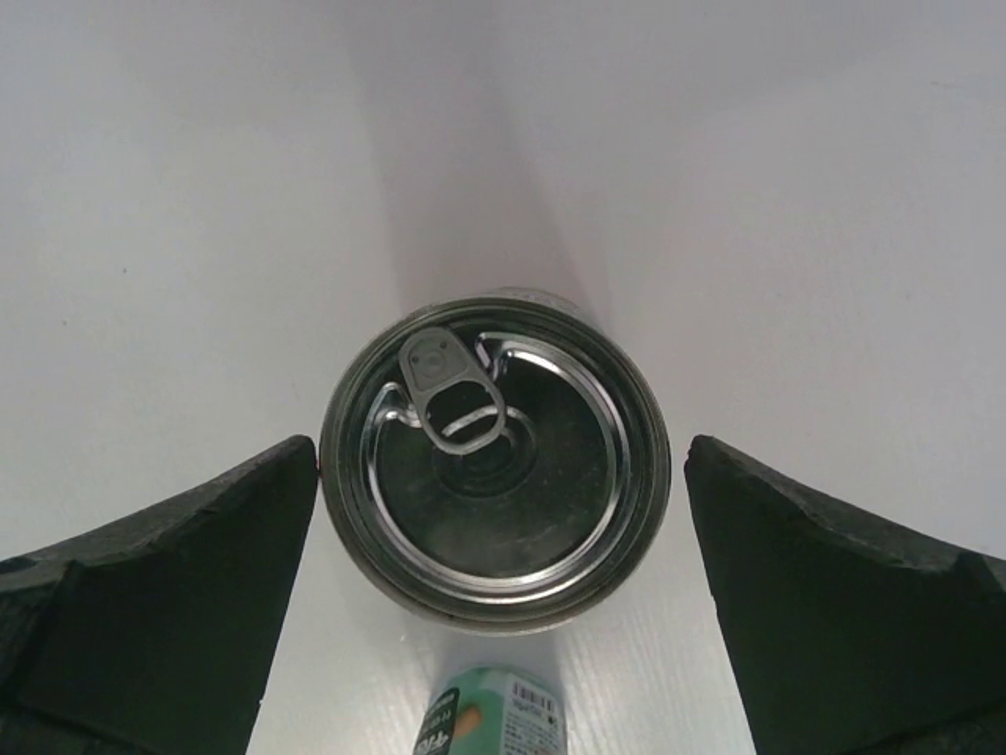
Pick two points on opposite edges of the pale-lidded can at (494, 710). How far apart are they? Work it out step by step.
Actual size ≈ 5.9 cm
Opposite edges: (428, 710), (563, 710)
Apparent size = 563 - 428 = 135 px
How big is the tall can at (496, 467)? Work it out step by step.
Actual size ≈ 8.6 cm
Opposite edges: (406, 316), (582, 610)
Apparent size = √((582 - 406)² + (610 - 316)²) = 343 px
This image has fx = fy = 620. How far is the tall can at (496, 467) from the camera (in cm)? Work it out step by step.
Depth = focal length × actual size / apparent size = 620 × 8.6 / 343 = 15.5 cm
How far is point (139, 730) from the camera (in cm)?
8.1
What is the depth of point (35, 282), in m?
0.266
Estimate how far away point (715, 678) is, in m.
0.274
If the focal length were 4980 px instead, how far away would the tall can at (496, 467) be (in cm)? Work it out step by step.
Depth = focal length × actual size / apparent size = 4980 × 8.6 / 343 = 124.9 cm
